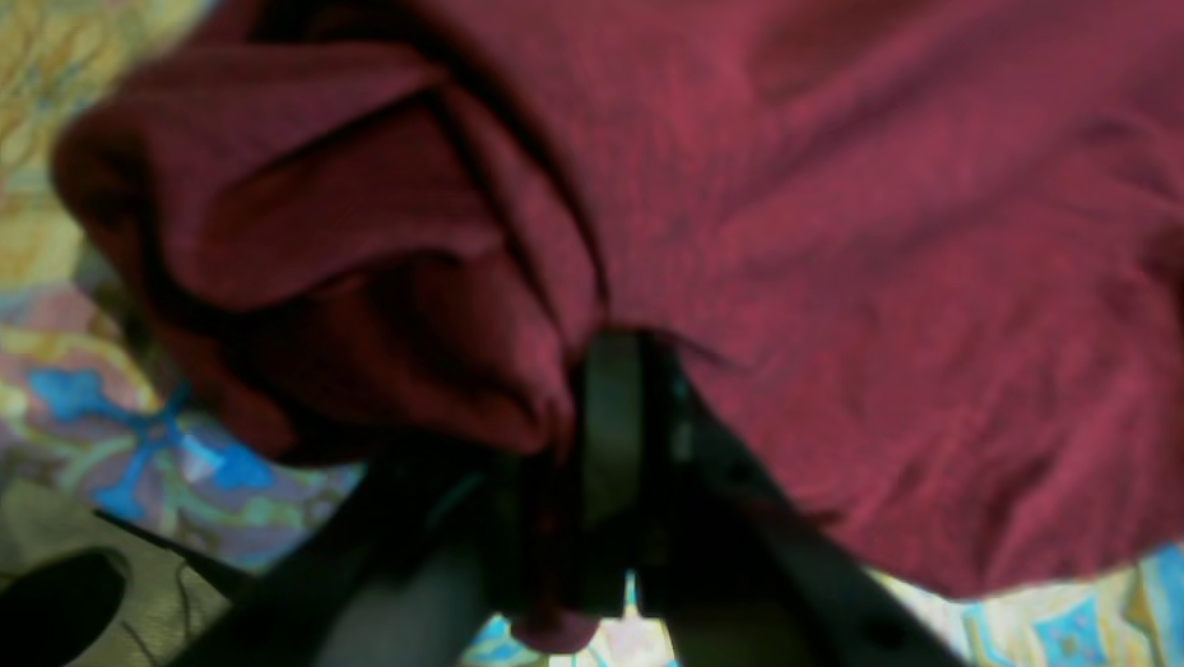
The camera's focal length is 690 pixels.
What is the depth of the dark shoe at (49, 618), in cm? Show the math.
Real size: about 11.2 cm
Edge pixels: (18, 579), (79, 654)
Apparent size = sqrt((79 - 18)^2 + (654 - 579)^2) = 97 px
Distance from the camera = focal length * real size / apparent size = 690 * 11.2 / 97 = 79.7 cm
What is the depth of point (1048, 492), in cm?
21.4
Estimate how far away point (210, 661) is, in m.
0.059
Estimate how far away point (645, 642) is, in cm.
21.5
